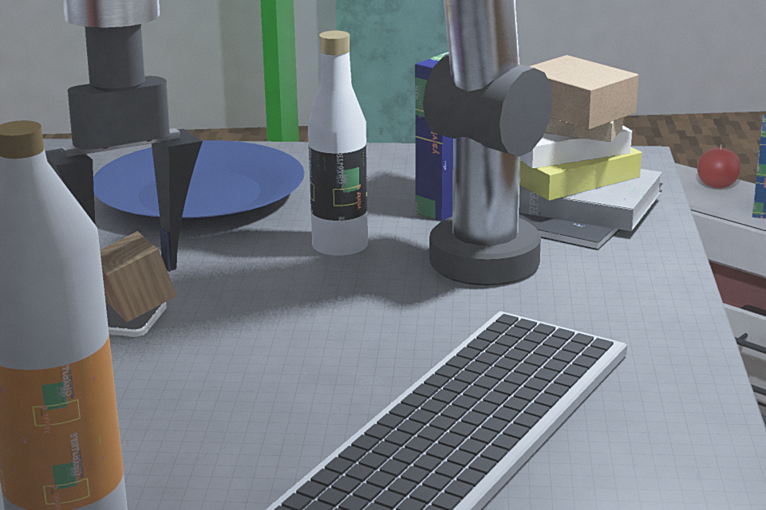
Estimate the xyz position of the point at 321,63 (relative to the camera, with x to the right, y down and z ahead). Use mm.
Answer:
(-62, -194, 1401)

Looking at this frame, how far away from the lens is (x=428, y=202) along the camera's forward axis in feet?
5.08

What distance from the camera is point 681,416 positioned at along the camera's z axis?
45.74 inches

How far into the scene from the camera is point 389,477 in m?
1.05

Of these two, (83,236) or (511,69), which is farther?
(511,69)

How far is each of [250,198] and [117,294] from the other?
1.853ft

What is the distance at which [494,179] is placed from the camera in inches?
53.88

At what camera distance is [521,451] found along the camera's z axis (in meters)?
1.09

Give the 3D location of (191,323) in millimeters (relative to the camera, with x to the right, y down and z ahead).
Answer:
(-183, 65, 1327)

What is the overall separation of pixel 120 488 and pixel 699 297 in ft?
2.06

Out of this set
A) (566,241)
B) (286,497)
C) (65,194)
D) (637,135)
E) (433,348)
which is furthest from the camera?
(637,135)

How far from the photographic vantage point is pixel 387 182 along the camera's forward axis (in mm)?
1653

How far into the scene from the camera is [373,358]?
1.26 metres

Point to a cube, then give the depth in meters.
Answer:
[135,276], 1.049 meters

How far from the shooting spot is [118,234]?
1522mm

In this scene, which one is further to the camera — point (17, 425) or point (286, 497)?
point (286, 497)

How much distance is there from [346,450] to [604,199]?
0.54 meters

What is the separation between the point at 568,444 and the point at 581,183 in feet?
1.51

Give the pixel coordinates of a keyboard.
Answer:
(463, 422)
